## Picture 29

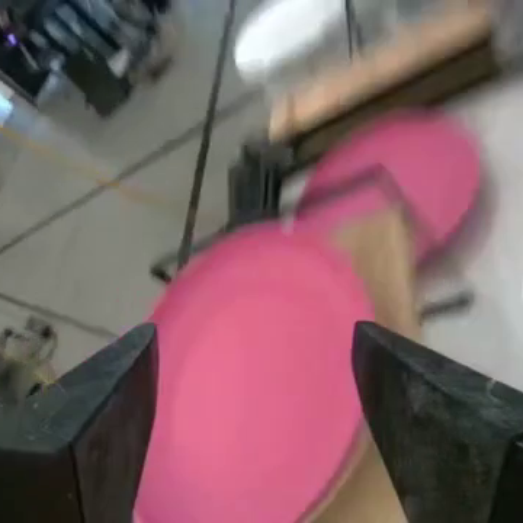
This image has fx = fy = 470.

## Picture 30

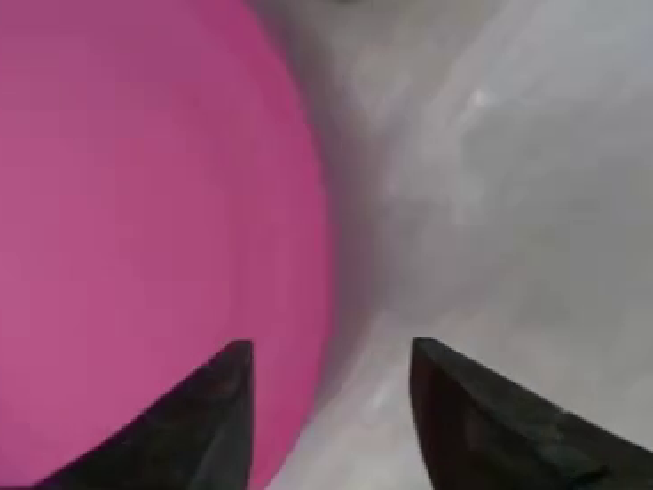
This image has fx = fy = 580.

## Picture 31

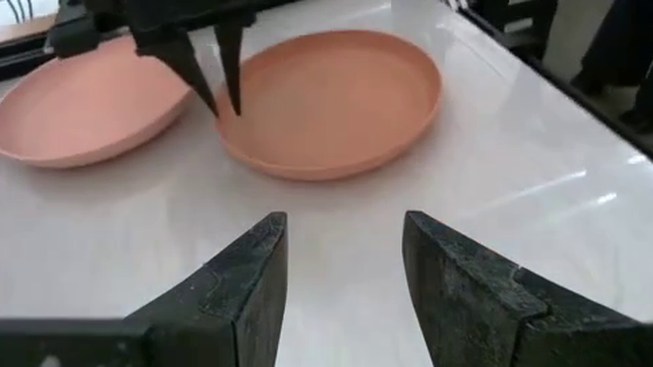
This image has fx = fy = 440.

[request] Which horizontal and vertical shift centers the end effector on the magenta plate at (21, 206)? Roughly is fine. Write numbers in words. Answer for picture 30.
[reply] Ten centimetres to the left and one centimetre up.
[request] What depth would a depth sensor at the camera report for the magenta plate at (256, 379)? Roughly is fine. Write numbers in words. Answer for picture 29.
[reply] Twenty-nine centimetres.
